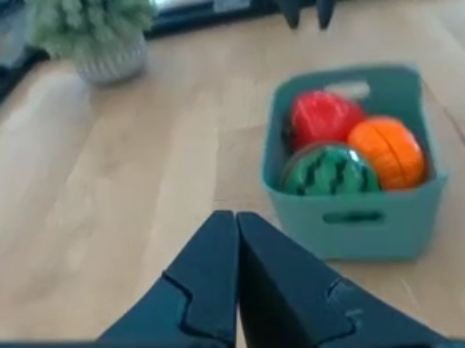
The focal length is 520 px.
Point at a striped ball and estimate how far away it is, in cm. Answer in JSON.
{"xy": [326, 170], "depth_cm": 29.9}
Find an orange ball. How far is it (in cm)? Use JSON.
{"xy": [381, 138], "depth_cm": 32.8}
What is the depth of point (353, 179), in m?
0.295
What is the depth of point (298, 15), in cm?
29.6
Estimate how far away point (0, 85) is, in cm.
68.8
